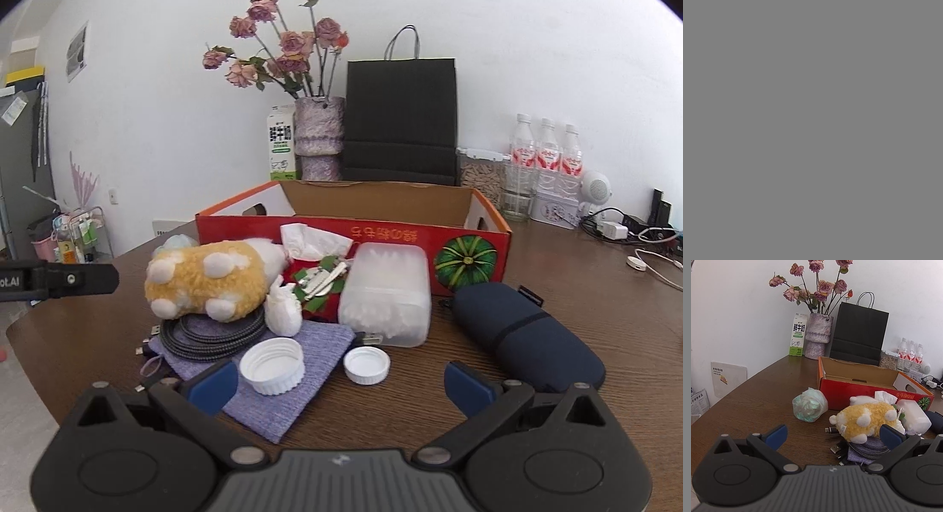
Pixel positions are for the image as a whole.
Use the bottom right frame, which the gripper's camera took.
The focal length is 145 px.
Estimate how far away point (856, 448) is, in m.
0.20
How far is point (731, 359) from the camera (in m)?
0.87
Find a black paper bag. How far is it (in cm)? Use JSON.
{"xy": [859, 333], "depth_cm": 68.2}
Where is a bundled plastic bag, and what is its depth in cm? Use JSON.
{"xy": [810, 405], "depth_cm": 25.2}
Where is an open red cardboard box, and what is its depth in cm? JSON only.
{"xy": [848, 393], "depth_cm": 30.9}
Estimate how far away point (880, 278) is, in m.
0.64
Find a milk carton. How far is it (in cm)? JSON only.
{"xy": [798, 335], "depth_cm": 71.2}
